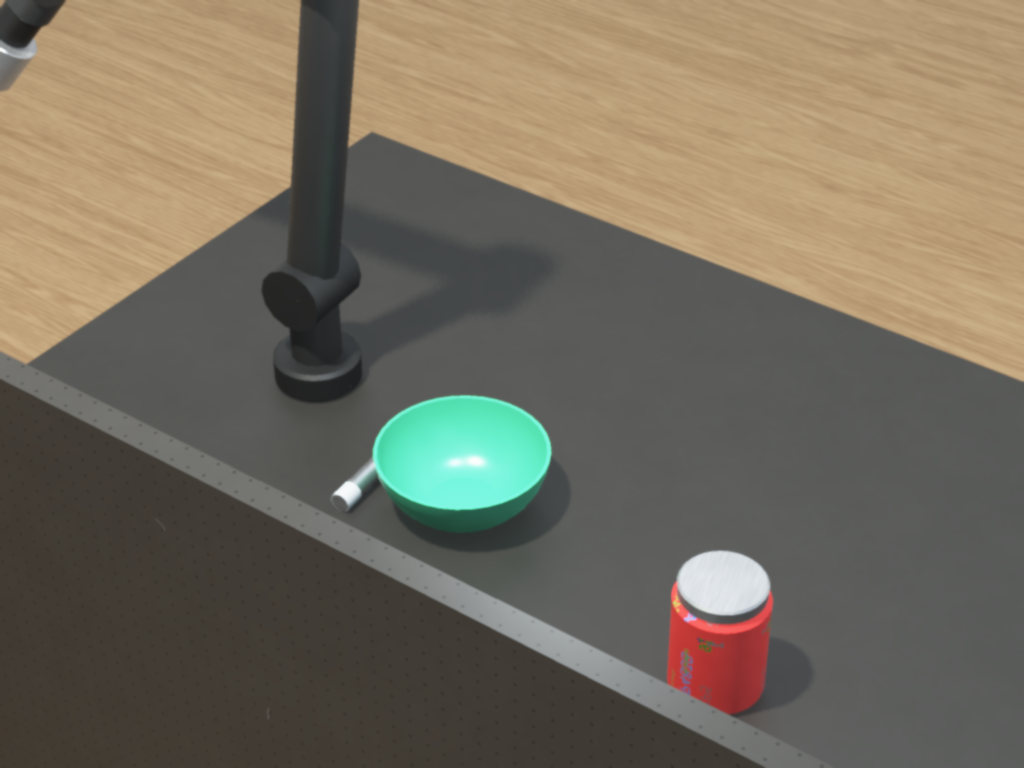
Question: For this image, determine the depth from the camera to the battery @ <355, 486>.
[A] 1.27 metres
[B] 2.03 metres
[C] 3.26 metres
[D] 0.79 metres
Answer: B

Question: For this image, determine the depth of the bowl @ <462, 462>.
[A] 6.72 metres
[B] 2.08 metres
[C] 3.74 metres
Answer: B

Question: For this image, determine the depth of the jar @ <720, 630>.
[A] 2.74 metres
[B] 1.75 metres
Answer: B

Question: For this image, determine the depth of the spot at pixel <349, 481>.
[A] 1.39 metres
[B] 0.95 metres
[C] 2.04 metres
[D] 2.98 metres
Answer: C

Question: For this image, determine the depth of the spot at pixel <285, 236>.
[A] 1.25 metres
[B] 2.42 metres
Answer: B

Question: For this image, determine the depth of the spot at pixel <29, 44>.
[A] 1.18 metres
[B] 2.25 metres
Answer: B

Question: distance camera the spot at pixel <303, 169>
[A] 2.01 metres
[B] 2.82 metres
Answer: A

